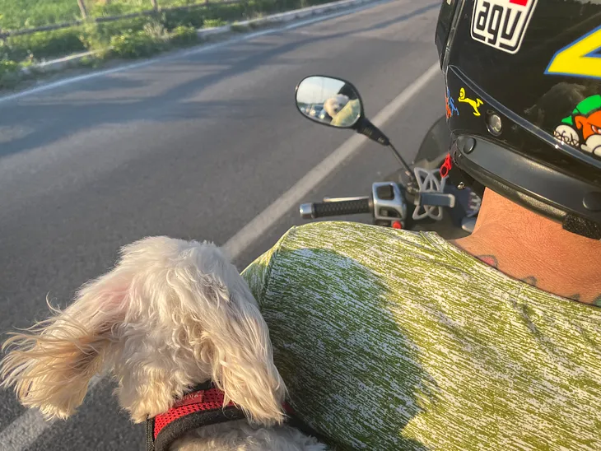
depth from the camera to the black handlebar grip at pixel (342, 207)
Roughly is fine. Looks like 103 cm.
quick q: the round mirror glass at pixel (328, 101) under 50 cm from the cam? No.
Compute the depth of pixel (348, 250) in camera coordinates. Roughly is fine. Close to 74 cm.
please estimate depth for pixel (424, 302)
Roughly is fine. Maybe 69 cm.
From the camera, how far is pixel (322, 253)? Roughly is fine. 75 cm, roughly.
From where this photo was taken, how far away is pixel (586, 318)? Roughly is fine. About 65 cm from the camera.
